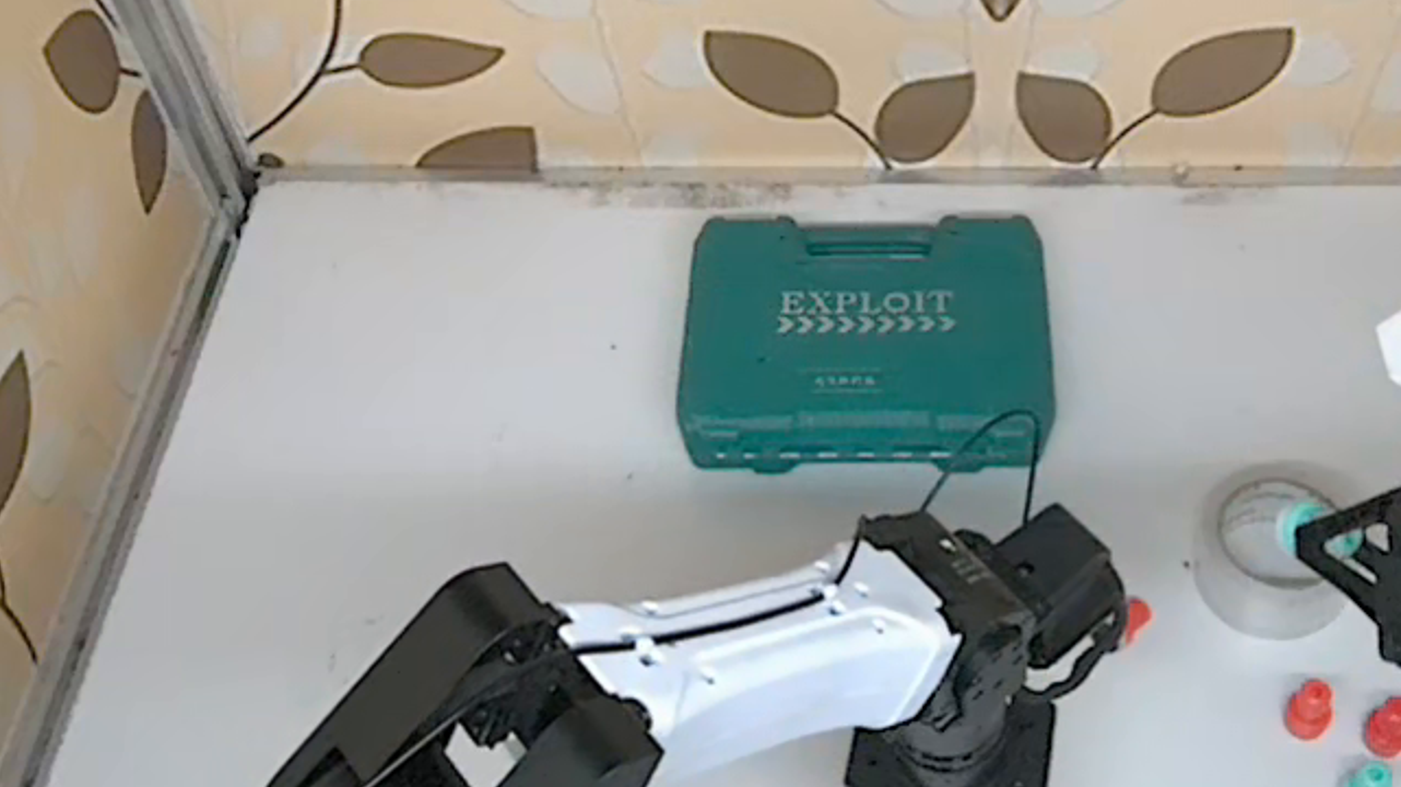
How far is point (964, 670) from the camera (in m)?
0.665
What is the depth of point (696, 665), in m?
0.544
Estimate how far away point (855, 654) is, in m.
0.603
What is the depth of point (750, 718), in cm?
56.3
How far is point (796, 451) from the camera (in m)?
1.033
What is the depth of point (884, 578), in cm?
64.6
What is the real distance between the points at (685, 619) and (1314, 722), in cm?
51.0
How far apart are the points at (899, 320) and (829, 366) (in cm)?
5.7
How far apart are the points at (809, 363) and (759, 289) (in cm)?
7.0
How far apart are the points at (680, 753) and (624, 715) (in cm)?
4.5
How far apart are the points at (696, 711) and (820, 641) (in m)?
0.077
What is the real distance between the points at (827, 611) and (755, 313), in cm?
50.3
